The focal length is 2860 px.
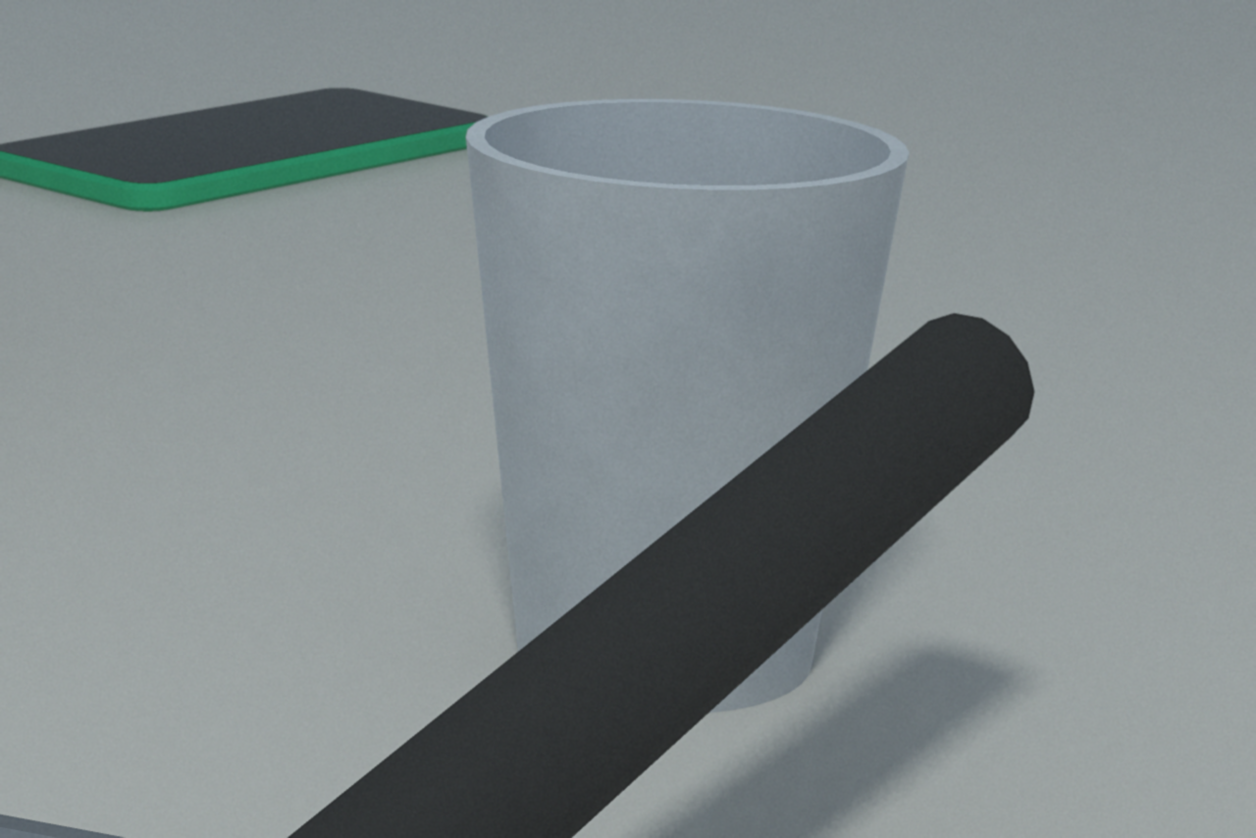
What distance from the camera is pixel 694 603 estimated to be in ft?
1.20

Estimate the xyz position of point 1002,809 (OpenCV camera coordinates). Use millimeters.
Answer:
(58, 61, 444)

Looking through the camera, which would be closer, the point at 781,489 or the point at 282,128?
the point at 781,489

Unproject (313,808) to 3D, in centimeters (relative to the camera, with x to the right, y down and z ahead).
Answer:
(-4.8, 5.9, 43.5)

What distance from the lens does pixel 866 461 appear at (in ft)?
1.31

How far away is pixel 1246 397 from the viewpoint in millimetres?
667

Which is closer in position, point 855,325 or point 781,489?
point 781,489

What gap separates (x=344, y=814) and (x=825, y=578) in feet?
0.29

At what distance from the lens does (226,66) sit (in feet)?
3.37

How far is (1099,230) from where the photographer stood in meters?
0.83

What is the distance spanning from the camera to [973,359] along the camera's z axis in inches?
16.69

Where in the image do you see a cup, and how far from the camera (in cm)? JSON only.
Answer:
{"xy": [665, 319], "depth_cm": 44.6}

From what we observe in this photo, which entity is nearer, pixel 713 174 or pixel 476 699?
pixel 476 699

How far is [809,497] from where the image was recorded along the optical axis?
38.8cm

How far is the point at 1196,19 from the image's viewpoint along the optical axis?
47.83 inches

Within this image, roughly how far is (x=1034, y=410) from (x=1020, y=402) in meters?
0.22

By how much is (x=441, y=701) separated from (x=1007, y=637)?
0.350 feet

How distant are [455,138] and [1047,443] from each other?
31.9cm
